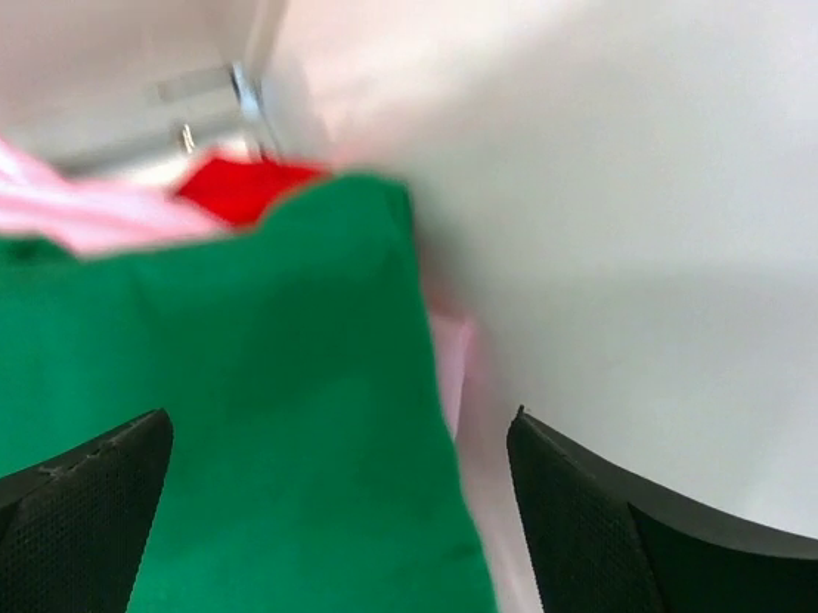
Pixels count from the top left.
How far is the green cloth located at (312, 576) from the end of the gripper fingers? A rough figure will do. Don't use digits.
one hundred three millimetres
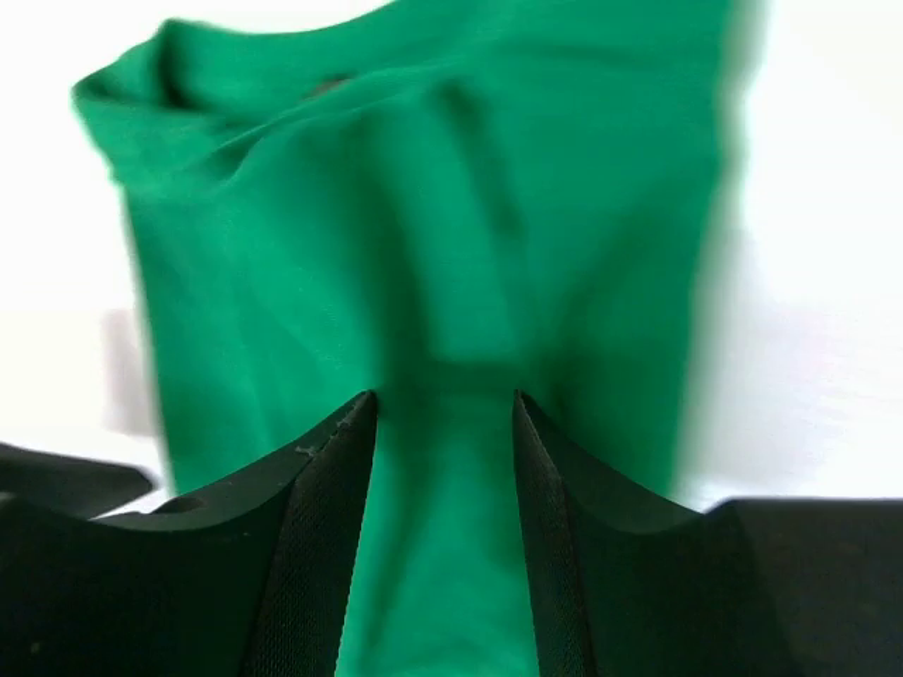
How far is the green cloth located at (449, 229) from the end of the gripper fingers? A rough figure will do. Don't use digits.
forty-eight millimetres
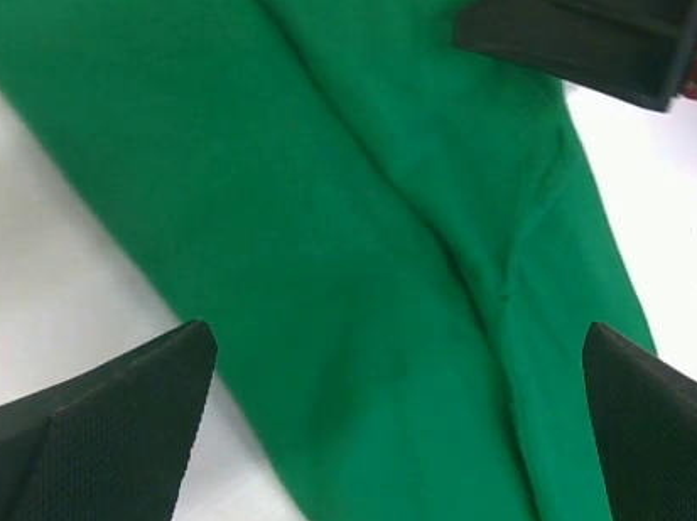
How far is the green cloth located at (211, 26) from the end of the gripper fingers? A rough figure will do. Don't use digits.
one hundred twenty-six millimetres
